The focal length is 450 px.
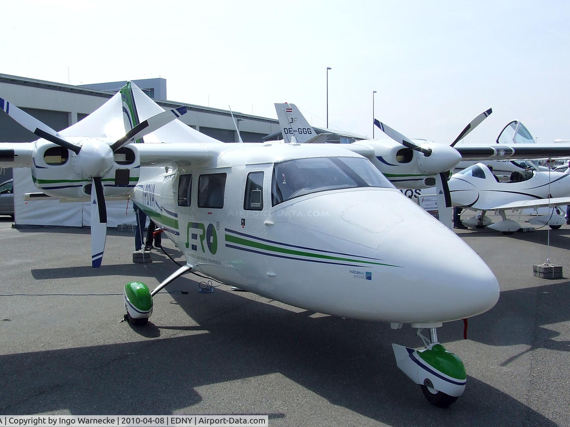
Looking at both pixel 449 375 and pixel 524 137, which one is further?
pixel 524 137

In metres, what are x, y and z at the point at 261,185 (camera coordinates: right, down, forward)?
(-0.29, -0.35, 5.66)

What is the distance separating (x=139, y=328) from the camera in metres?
6.77

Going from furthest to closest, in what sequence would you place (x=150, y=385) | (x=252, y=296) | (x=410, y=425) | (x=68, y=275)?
(x=68, y=275) > (x=252, y=296) > (x=150, y=385) > (x=410, y=425)

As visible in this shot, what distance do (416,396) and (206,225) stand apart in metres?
3.68

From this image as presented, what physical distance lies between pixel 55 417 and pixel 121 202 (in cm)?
1511

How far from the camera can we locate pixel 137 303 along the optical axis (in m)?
6.59

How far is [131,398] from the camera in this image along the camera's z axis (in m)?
4.53

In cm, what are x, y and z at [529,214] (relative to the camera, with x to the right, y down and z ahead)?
(1289, 6, 2405)

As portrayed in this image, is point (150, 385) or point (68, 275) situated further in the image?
point (68, 275)

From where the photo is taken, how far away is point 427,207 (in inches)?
725

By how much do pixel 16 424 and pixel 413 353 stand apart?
3.74m

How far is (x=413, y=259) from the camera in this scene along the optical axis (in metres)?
4.09

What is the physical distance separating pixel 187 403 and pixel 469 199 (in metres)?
15.2

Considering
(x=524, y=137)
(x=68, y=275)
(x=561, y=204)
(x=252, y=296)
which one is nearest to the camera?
(x=252, y=296)

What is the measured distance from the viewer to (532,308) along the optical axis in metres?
7.80

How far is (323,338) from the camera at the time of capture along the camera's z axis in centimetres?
625

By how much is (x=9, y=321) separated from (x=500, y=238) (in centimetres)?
1509

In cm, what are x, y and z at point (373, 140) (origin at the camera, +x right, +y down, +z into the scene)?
(163, -135, 837)

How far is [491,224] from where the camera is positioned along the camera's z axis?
59.0 feet

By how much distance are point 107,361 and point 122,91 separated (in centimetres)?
771

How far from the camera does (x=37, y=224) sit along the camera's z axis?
18684 millimetres
